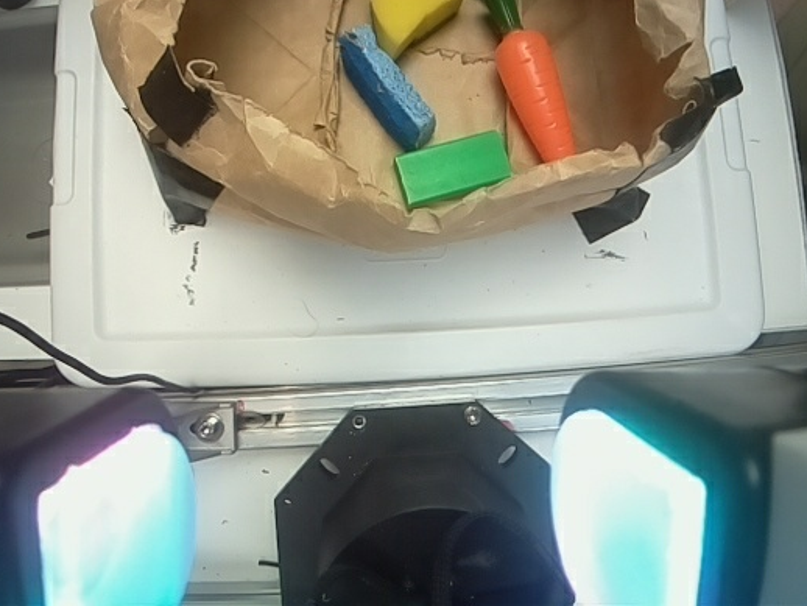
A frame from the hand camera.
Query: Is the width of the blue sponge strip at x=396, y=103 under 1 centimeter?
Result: Nope
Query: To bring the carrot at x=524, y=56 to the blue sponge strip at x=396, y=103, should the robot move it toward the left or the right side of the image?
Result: left
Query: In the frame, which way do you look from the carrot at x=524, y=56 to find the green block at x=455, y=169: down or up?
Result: down
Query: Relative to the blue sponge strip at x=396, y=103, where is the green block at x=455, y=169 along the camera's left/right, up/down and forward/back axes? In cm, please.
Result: 3.3 right, then 3.4 down, then 0.9 forward
